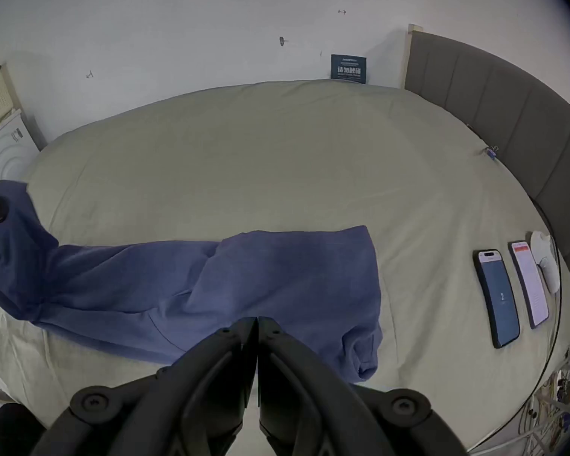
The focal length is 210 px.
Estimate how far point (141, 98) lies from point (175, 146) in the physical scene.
Estimated: 71.8 cm.
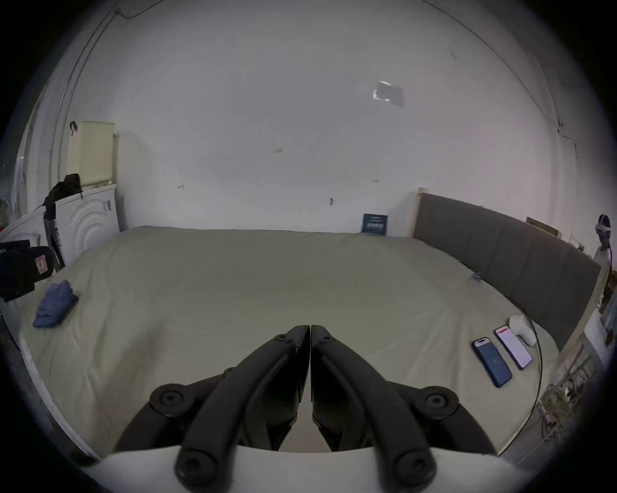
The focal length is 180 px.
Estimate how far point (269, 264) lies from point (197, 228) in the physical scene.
Estimated: 75.0 cm.
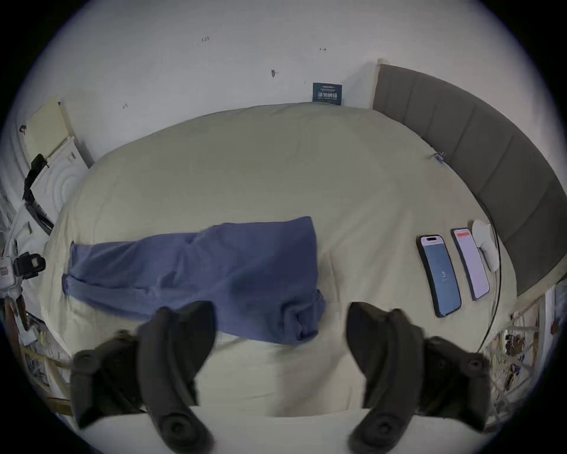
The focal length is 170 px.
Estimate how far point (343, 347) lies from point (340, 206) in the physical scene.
Estimated: 22.2 cm.
